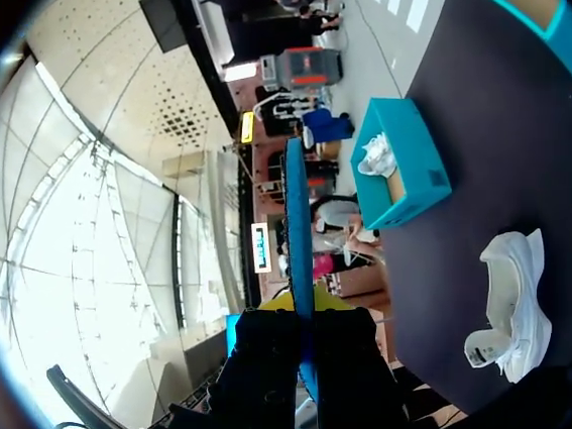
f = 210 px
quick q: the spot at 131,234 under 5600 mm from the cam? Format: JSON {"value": true}
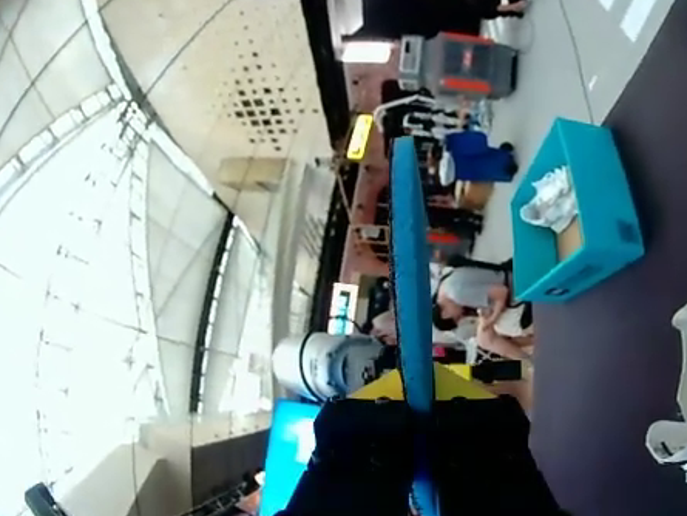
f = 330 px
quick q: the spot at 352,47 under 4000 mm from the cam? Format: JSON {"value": false}
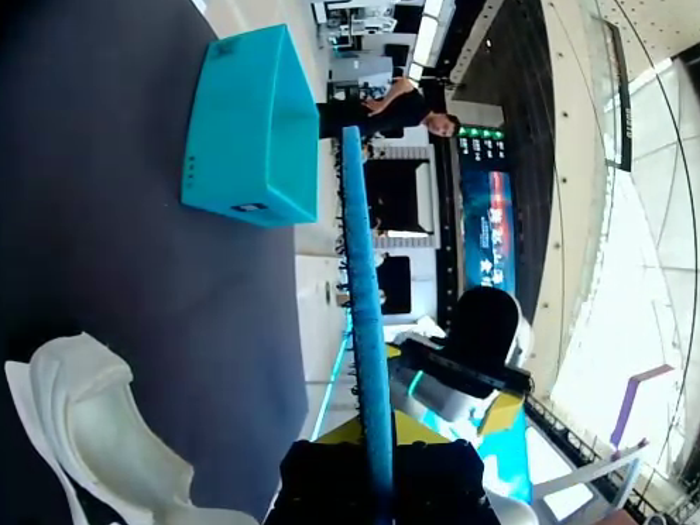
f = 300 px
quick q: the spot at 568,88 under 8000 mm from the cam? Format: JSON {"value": true}
